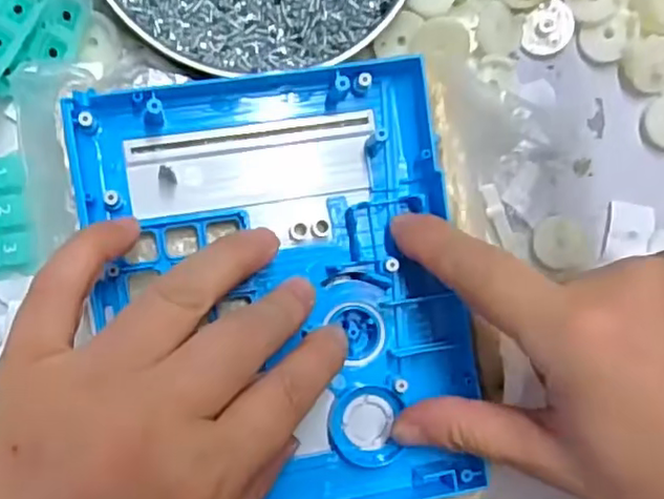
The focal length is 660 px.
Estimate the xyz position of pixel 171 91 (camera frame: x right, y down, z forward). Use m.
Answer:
(-0.059, -0.057, 0.241)

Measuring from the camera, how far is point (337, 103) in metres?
0.256

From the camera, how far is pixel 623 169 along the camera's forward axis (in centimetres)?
30.7

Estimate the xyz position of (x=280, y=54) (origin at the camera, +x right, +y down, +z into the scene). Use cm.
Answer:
(-2.2, -8.1, 27.9)

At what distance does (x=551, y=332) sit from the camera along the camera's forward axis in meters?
0.189

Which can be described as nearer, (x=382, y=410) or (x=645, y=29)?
(x=382, y=410)

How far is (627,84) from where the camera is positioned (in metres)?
0.306

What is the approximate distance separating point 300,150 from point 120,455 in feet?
0.446

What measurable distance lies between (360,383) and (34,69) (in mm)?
171

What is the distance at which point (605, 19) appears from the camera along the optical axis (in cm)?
30.2

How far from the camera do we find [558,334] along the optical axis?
18.7cm

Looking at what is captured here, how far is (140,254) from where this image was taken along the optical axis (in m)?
0.241

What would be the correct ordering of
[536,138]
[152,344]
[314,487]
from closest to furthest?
[152,344], [314,487], [536,138]

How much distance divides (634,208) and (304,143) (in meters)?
0.154

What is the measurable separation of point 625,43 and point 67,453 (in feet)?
0.910

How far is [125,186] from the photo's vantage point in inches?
9.44

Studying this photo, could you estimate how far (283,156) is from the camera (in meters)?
0.257

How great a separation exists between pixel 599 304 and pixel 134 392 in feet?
0.430

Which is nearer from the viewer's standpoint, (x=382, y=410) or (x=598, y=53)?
(x=382, y=410)

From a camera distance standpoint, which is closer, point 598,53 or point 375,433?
point 375,433

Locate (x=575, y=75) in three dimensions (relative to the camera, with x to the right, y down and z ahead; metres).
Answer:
(0.108, -0.077, 0.306)

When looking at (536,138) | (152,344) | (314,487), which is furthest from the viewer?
(536,138)

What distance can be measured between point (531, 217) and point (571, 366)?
0.118 meters
